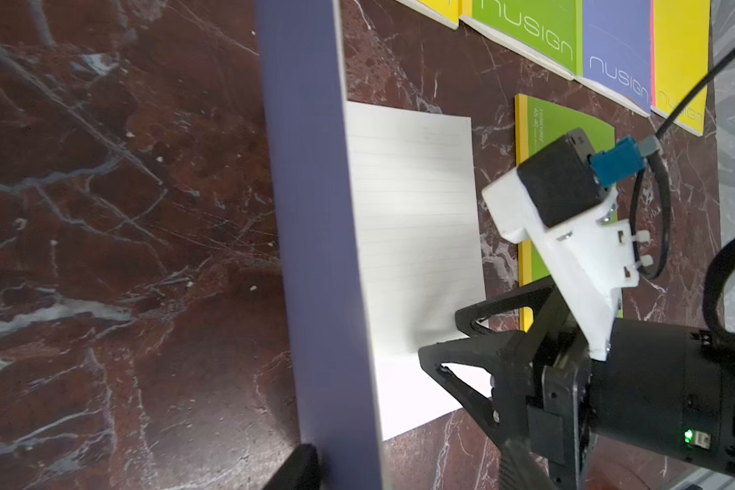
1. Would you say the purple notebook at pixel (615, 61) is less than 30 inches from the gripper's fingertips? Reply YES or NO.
YES
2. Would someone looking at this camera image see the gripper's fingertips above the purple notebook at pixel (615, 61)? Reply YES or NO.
NO
